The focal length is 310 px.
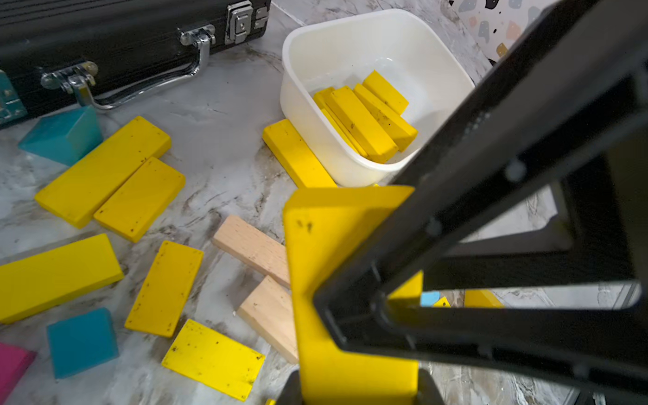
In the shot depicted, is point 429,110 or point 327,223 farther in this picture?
point 429,110

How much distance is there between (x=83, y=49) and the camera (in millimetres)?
243

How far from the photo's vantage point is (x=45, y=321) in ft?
0.710

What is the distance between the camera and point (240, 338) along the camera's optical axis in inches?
9.73

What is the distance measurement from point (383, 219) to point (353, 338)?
26 millimetres

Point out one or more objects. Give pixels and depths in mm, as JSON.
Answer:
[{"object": "white bin", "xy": [379, 23], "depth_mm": 384}]

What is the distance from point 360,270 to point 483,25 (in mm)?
732

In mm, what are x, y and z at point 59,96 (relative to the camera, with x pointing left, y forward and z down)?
(192, 257, -73)

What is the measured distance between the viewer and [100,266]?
0.738ft

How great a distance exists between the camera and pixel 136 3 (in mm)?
260

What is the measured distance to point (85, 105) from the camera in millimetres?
258

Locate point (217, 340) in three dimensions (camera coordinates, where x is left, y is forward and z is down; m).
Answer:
(0.073, 0.228, 0.091)

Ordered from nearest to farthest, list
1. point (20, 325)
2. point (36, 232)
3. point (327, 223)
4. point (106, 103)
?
1. point (327, 223)
2. point (20, 325)
3. point (36, 232)
4. point (106, 103)

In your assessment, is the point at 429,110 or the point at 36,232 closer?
the point at 36,232

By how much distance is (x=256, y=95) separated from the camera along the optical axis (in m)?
0.344

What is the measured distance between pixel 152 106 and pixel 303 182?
0.146 metres

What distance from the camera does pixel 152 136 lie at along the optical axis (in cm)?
27.2

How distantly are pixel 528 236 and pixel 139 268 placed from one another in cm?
25.3
